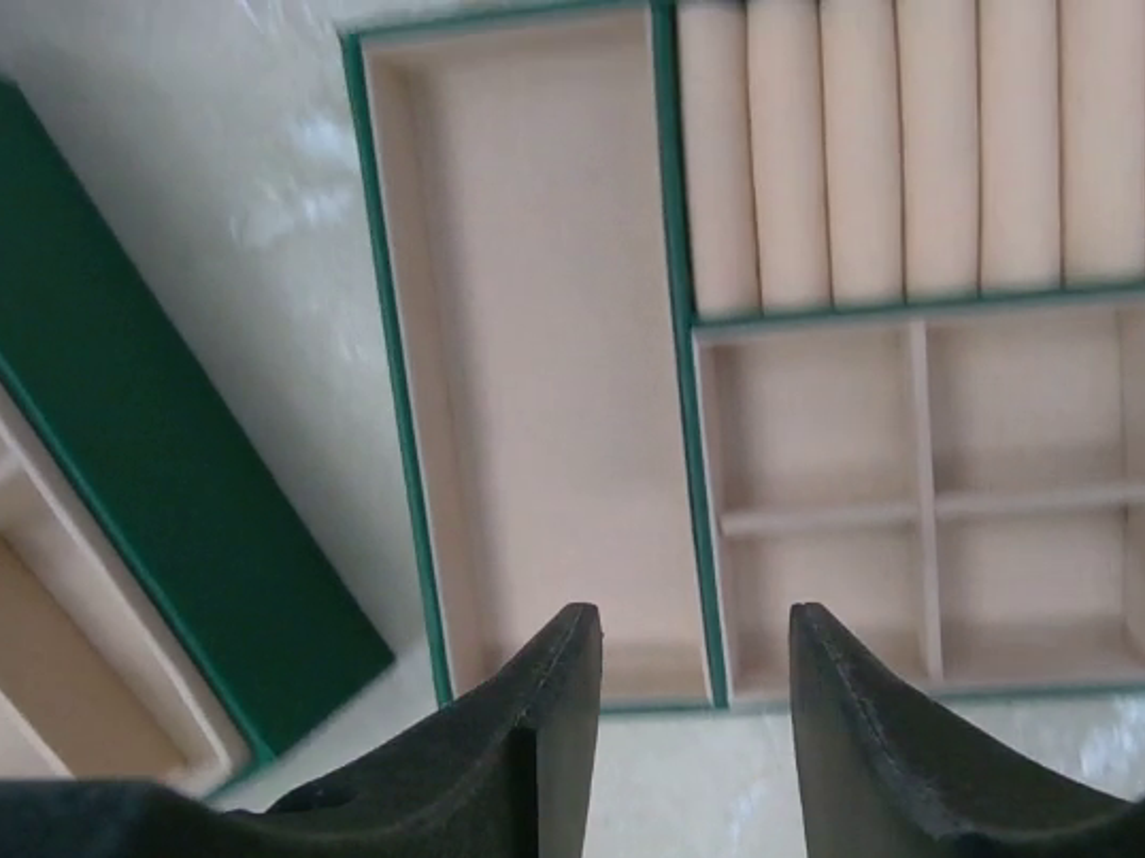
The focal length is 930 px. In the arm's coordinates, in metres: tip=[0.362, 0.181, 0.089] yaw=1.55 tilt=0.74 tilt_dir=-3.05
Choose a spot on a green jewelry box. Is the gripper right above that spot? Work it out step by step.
Green jewelry box: at (1065, 463)
Spot straight below the gripper: (723, 553)
Error right in the image ≈ 0.079 m
Error up in the image ≈ 0.019 m
Image right, in the arm's axes = (cos(yaw), sin(yaw)) = (cos(1.55), sin(1.55)) = (0.021, 1.000)
Image up, in the arm's axes = (-sin(yaw), cos(yaw)) = (-1.000, 0.021)
Move = error right * image right + error up * image up = 0.079 * (0.021, 1.000) + 0.019 * (-1.000, 0.021) = (-0.017, 0.079) m
Target = tip + move = (0.362, 0.181) + (-0.017, 0.079) = (0.345, 0.260) m
Distance to move = sqrt((-0.017)^2 + 0.079^2) = 0.081 m
Lined up (within 0.02 m)? 0.081 >= 0.02, so no
